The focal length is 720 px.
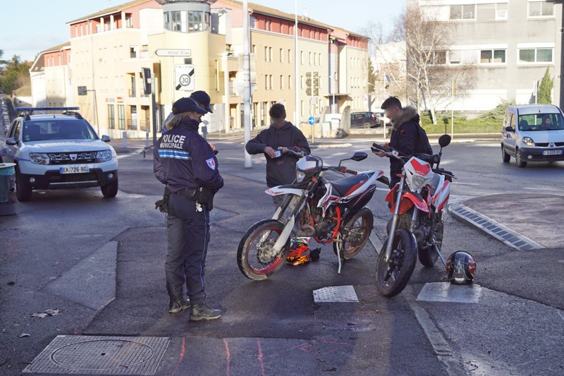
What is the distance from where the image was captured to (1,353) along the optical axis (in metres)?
5.08

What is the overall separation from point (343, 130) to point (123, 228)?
44430mm

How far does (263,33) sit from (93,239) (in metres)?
68.6

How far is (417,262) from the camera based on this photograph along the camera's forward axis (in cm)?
809

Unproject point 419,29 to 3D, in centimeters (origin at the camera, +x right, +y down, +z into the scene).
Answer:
(1047, -1199, 5459)

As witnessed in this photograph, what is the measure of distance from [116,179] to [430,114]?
4569 centimetres

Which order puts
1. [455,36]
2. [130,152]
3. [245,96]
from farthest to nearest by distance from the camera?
[455,36], [130,152], [245,96]

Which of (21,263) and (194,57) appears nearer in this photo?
(21,263)

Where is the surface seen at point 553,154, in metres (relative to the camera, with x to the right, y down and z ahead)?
(7.91, -0.99, 20.98)

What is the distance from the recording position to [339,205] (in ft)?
25.7

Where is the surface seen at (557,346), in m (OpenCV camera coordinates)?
(1.97, 1.14, 5.15)

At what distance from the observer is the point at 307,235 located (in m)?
7.66

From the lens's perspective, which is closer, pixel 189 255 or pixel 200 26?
pixel 189 255

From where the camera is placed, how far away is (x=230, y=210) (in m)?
12.4

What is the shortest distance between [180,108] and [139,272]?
2.38 metres

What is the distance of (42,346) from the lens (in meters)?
5.25

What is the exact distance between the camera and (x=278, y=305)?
6.40 m

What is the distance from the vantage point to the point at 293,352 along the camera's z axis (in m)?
5.09

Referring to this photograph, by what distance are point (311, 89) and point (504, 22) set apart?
2555cm

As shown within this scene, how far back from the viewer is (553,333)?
5.44 m

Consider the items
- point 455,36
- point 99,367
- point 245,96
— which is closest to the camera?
point 99,367

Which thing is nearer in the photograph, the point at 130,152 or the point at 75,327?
the point at 75,327

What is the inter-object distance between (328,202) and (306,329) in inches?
86.9
